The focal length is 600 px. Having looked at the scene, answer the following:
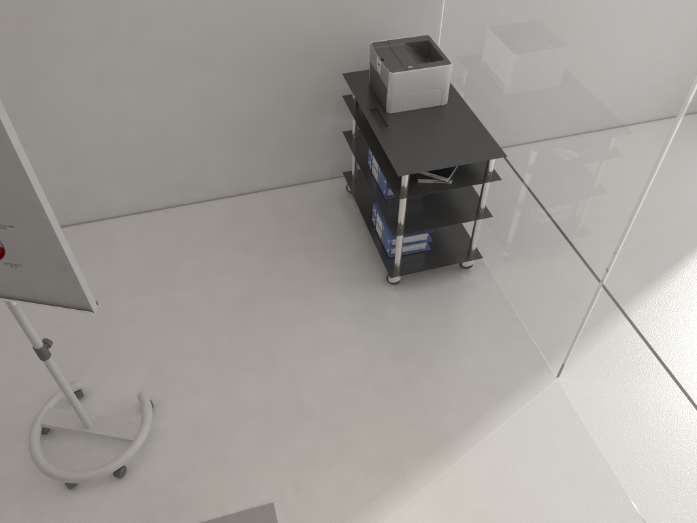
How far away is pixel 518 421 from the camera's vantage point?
292 cm

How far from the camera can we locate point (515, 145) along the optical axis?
3.01 meters

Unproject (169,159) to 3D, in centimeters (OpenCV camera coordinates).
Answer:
(-111, -63, 372)

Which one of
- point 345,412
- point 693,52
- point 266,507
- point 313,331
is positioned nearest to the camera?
point 693,52

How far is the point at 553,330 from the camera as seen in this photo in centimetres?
301

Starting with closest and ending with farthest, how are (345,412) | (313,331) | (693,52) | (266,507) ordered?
(693,52)
(266,507)
(345,412)
(313,331)

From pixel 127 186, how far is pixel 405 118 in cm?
180

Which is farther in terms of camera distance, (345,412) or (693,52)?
(345,412)

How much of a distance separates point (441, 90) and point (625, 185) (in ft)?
4.08

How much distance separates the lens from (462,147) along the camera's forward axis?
3009mm

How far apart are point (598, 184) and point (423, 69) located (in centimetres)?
112

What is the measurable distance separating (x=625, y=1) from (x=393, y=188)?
1.30m

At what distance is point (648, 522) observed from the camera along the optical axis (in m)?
2.56

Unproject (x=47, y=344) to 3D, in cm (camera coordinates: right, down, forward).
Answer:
(-118, 32, 236)

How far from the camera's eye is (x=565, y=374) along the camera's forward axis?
2.98 metres

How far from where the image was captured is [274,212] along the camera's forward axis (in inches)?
155

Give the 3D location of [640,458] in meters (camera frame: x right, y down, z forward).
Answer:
(1.22, 0.83, 2.53)

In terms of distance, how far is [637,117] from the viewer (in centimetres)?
214

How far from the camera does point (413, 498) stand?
2659 millimetres

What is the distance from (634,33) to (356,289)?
6.39ft

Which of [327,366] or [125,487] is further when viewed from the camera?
[327,366]

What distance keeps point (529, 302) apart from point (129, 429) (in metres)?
2.08

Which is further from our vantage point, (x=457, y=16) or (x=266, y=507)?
(x=457, y=16)
